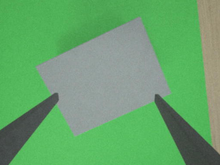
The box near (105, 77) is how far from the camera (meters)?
0.219 m
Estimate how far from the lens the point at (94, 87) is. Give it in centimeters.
22.3 cm
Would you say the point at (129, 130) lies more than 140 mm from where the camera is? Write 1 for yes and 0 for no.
1
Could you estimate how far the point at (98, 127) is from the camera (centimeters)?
34.5 cm
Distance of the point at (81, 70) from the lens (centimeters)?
21.7 cm
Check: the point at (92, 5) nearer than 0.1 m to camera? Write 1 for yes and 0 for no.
0
